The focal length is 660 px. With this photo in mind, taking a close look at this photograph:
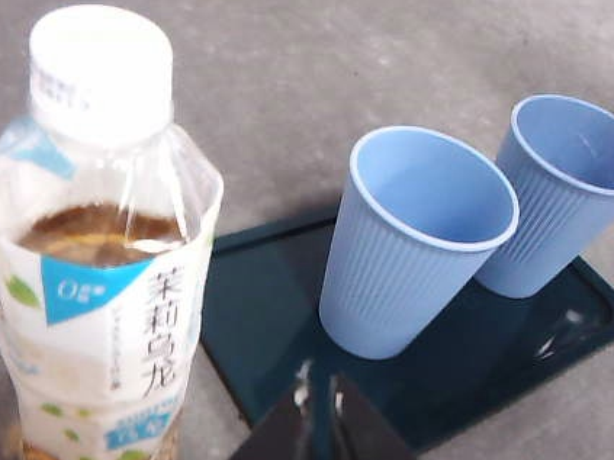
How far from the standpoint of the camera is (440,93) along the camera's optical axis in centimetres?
58.2

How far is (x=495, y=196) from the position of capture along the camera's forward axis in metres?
0.323

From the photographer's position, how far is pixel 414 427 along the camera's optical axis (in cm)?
34.1

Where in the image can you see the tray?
[530, 351]

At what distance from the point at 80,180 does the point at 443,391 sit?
0.261 metres

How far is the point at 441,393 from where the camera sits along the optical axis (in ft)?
1.181

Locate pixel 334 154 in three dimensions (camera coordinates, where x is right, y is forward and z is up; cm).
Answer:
(2.0, 48.8, 5.6)

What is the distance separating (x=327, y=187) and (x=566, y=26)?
1.450 feet

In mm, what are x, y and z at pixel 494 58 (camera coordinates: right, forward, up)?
(184, 648, 168)

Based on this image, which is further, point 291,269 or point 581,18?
point 581,18

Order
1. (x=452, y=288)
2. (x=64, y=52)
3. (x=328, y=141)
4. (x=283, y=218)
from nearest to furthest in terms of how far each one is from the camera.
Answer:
(x=64, y=52) < (x=452, y=288) < (x=283, y=218) < (x=328, y=141)

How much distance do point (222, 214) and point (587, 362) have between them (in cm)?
24.5

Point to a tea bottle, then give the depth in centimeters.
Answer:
(99, 269), 15.6 centimeters

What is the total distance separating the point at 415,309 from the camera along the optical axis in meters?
0.320

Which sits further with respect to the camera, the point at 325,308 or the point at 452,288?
the point at 325,308

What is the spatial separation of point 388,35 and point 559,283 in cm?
30.6

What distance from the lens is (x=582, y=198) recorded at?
0.342m

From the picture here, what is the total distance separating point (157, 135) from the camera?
0.518ft

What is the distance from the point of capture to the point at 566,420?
0.371 metres
